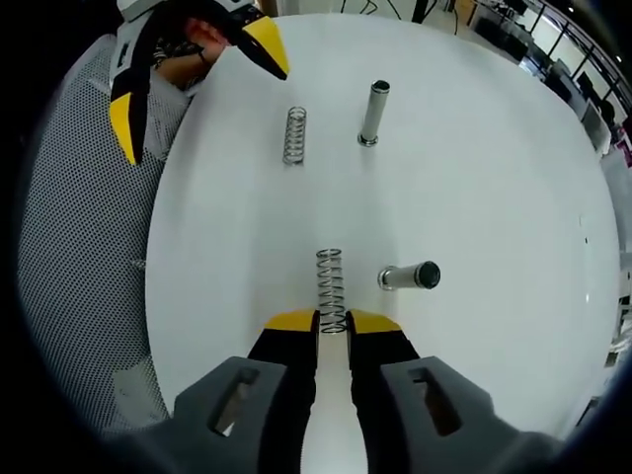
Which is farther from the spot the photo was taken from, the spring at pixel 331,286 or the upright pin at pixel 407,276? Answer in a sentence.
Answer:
My answer is the spring.
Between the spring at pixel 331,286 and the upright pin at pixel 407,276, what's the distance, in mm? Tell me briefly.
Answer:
Straight line: 55mm.
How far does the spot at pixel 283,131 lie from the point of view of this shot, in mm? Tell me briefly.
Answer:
Maybe 172mm.
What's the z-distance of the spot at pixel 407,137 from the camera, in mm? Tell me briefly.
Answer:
Estimated at 173mm.
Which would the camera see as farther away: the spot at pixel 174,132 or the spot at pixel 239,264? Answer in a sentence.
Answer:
I'd go with the spot at pixel 174,132.
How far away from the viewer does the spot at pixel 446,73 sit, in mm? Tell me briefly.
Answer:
Approximately 224mm.
